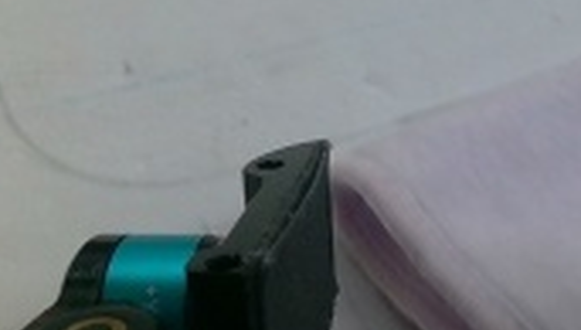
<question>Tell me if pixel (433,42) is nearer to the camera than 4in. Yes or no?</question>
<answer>No.</answer>
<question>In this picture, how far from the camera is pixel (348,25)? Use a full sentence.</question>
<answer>In this image, the depth of pixel (348,25) is roughly 6.5in.</answer>
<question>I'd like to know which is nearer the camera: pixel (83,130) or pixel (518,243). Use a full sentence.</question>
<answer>Between pixel (83,130) and pixel (518,243), the one closer to the camera is pixel (518,243).</answer>
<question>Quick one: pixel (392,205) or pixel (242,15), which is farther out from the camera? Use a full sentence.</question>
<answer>Of pixel (242,15) and pixel (392,205), the camera is farther from pixel (242,15).</answer>
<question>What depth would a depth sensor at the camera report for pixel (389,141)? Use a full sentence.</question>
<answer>Looking through the camera, pixel (389,141) is about 5.3in away.</answer>
